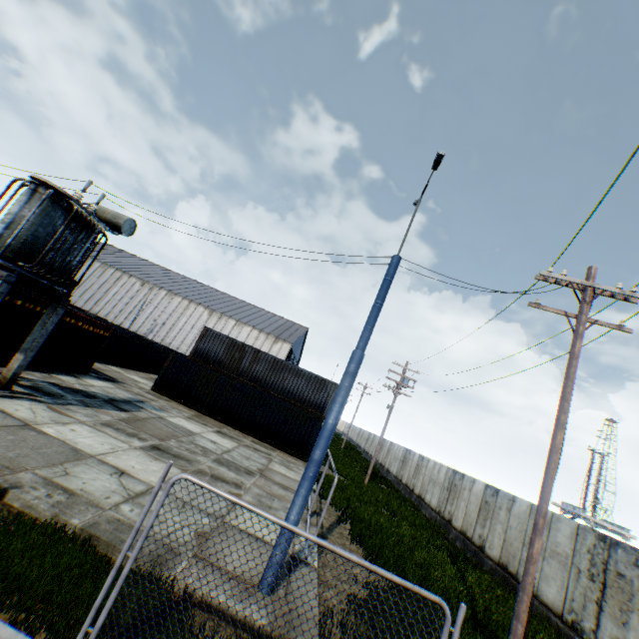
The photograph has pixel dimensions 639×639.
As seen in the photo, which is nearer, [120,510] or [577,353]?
[120,510]

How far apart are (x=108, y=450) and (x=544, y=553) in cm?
1534

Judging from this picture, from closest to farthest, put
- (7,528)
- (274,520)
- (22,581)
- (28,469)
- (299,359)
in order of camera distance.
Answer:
(274,520)
(22,581)
(7,528)
(28,469)
(299,359)

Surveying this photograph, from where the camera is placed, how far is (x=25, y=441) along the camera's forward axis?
7801 millimetres

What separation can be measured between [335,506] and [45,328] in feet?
43.8

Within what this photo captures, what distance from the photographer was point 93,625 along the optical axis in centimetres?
412

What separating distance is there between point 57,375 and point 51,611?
14647 millimetres

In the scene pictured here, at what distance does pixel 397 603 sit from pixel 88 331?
18.6m

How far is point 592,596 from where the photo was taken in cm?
950

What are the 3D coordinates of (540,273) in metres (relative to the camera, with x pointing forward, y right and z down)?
(8.64, 5.98, -1.26)

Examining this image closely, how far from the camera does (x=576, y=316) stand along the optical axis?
8.26m

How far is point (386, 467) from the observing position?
1379 inches

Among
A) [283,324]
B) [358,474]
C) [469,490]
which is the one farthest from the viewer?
[283,324]

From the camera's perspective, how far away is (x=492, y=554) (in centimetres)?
1418

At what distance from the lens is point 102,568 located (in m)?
5.11

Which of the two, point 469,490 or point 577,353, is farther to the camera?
point 469,490

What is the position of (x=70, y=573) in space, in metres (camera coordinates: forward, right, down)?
(4.66, -3.64, 3.71)

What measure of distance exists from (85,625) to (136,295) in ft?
189

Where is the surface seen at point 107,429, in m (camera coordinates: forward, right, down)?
(11.12, -7.38, 3.84)

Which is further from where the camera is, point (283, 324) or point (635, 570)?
point (283, 324)

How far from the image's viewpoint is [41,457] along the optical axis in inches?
291

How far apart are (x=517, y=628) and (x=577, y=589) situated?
5.98 m

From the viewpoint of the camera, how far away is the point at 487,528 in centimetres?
1519
